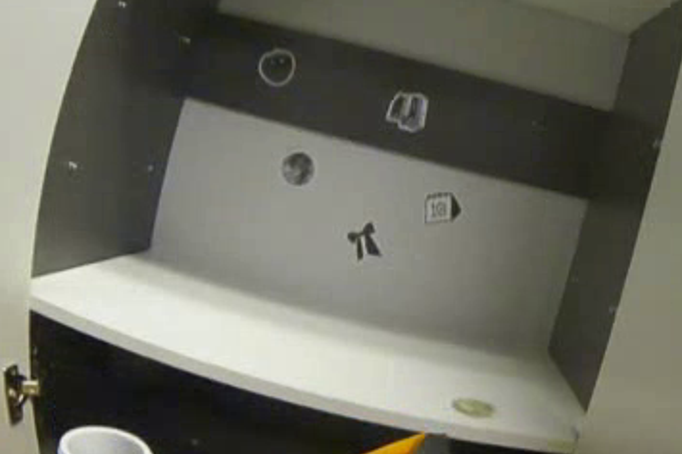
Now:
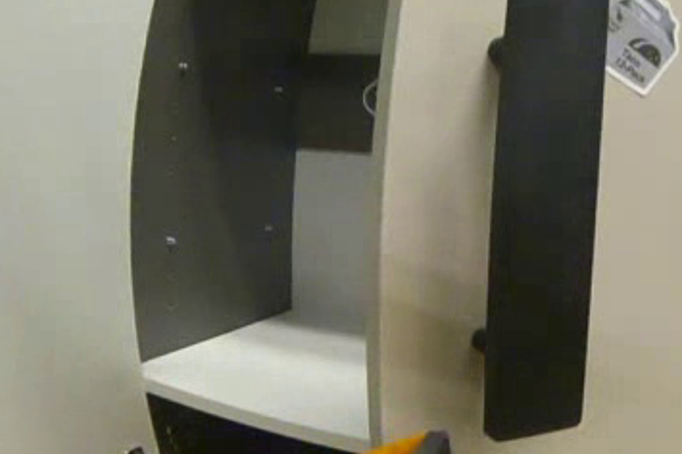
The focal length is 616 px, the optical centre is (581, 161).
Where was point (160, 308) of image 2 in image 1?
[52, 229]
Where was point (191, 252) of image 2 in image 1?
[84, 180]
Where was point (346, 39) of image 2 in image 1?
[248, 3]
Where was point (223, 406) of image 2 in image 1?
[120, 336]
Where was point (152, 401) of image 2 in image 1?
[34, 319]
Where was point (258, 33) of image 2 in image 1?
out of view
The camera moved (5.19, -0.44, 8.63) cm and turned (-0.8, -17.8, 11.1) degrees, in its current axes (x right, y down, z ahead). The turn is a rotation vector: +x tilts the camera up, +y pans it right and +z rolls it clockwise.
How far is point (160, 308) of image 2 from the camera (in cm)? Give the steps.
In image 1: (52, 229)
Lens distortion: too large to triangulate
Depth by eye ~ 39.9 cm
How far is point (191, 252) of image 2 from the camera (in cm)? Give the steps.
In image 1: (84, 180)
Lens distortion: too large to triangulate
Depth by eye ~ 44.1 cm
